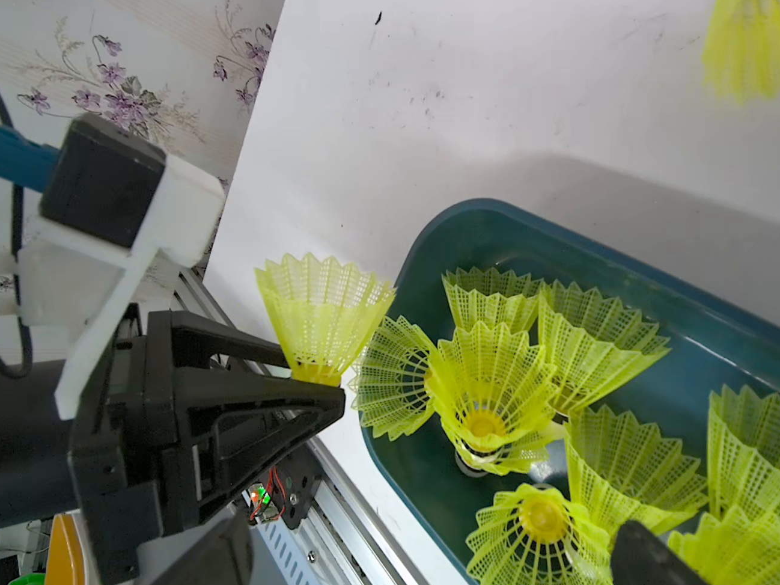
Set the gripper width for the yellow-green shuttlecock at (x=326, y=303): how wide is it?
5.9 cm, roughly.
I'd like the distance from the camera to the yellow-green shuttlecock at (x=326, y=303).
I'd estimate 19.9 cm.
